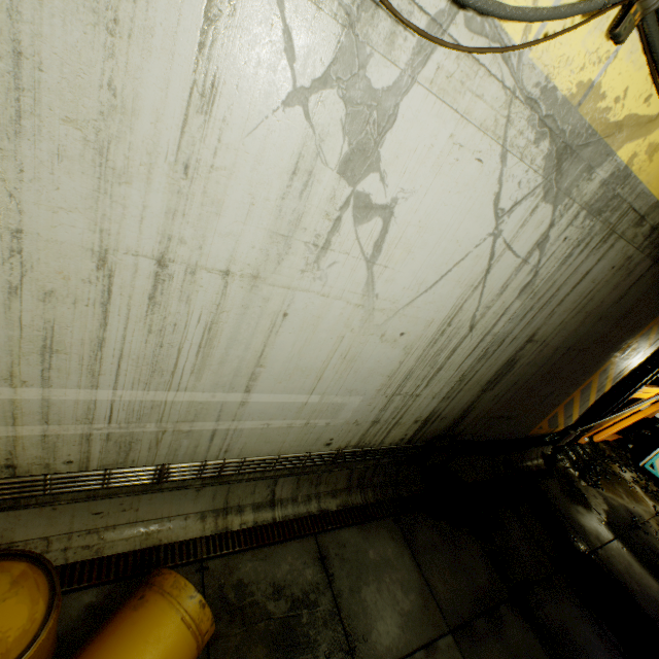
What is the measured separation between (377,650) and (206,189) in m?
5.05

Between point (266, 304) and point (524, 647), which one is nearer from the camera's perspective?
point (266, 304)

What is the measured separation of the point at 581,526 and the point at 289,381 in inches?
313

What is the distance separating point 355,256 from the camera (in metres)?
2.73

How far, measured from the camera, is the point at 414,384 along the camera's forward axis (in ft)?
14.2

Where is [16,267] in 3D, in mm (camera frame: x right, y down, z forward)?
(-1812, -361, 1910)

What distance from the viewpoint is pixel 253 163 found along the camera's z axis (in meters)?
2.02

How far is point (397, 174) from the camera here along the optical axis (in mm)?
2410

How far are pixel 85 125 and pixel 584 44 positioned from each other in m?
3.23

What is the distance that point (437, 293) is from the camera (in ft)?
11.1

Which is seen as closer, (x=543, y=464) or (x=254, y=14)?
(x=254, y=14)

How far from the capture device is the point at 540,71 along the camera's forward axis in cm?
232

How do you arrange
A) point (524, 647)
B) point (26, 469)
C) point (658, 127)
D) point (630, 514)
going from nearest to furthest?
point (26, 469), point (658, 127), point (524, 647), point (630, 514)

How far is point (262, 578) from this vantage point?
12.7ft

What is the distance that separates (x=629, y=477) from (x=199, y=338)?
44.1 ft

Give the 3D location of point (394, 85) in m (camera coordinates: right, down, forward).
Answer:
(0.40, -1.51, 2.04)

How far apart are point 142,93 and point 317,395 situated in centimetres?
294

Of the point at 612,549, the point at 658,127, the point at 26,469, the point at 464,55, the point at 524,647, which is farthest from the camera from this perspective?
the point at 612,549

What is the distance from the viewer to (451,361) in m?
4.31

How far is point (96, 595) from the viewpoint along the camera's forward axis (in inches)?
125

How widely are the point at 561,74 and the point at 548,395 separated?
5714mm

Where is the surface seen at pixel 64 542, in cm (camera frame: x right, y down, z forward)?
(-269, 216, 334)

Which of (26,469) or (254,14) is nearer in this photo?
(254,14)
